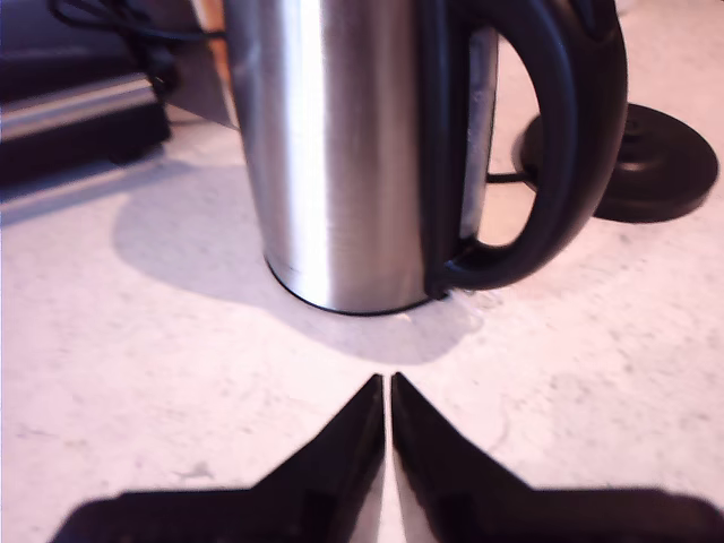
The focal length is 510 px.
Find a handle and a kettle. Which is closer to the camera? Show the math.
Handle: pixel (567, 42), depth ≈ 17.0 cm
Kettle: pixel (365, 96), depth ≈ 22.0 cm
Depths: 17.0 < 22.0
Answer: handle
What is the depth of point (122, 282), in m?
0.361
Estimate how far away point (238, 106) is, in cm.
26.6
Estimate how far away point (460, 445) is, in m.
0.093
